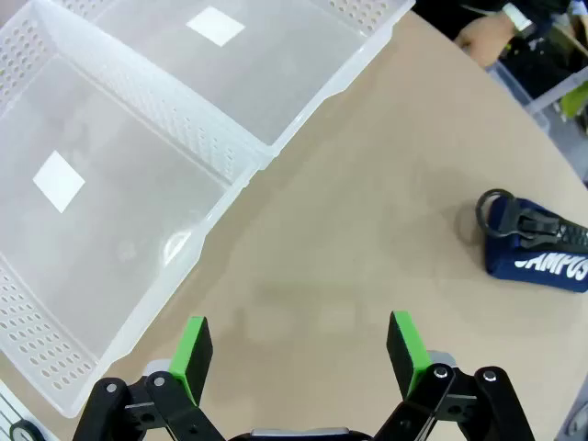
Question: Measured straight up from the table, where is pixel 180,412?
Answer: 173 millimeters.

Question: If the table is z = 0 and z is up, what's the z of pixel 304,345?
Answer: 0 millimeters.

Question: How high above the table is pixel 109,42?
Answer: 74 millimeters.

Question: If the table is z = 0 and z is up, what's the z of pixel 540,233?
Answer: 72 millimeters.

